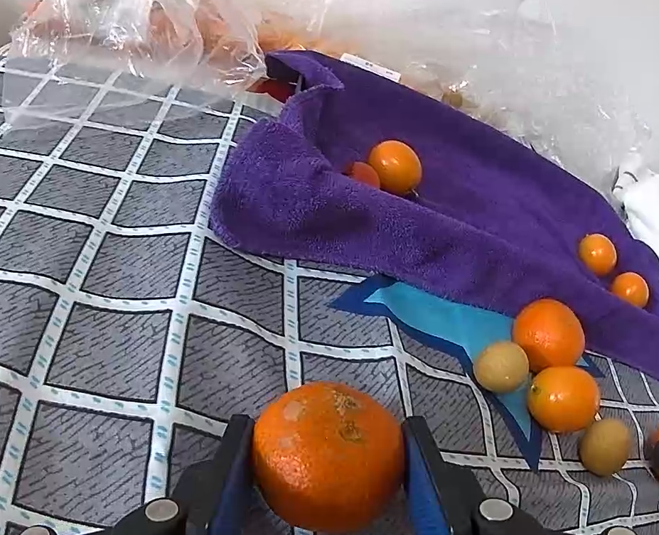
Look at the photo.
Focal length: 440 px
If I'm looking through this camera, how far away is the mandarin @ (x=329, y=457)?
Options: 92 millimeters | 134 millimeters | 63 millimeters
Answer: 92 millimeters
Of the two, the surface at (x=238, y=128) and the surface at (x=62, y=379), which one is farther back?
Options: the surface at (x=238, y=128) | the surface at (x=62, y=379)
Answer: the surface at (x=238, y=128)
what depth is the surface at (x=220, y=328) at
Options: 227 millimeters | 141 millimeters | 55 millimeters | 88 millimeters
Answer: 141 millimeters
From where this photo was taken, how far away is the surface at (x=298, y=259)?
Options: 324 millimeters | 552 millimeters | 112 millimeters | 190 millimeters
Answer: 190 millimeters
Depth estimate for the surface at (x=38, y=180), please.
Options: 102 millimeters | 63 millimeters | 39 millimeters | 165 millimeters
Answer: 165 millimeters
